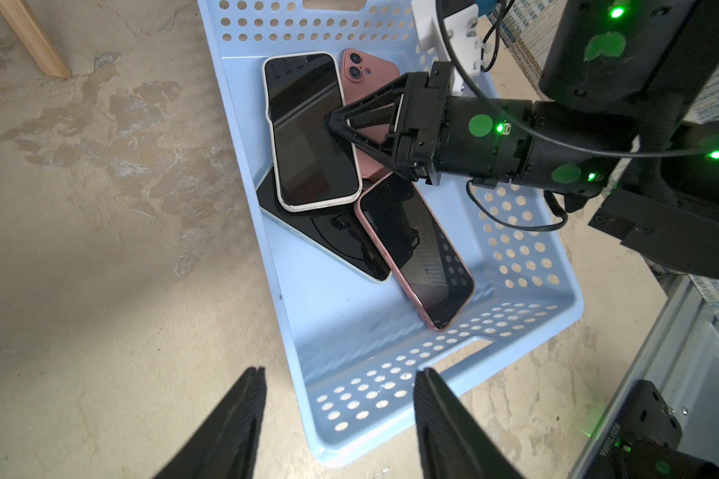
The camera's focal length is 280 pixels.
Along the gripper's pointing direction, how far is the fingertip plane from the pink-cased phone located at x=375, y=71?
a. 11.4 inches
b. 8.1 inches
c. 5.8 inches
a
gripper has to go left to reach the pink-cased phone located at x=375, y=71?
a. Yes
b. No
b
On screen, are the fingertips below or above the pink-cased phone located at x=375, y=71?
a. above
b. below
b
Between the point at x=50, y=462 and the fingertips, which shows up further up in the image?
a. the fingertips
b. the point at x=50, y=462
a
